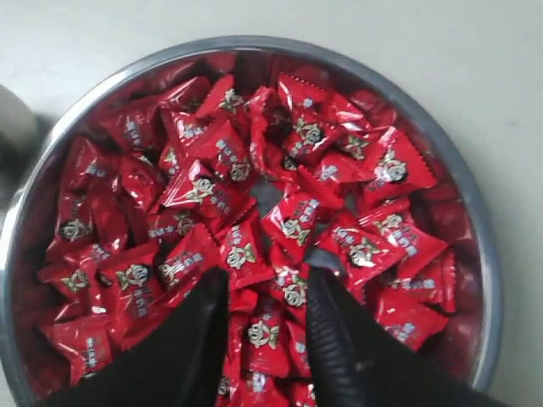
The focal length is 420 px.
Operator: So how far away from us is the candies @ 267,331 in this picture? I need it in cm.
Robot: Around 20.2 cm
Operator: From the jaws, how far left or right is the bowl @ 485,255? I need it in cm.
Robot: Right 9.4 cm
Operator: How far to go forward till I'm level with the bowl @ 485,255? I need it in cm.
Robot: Around 5.6 cm
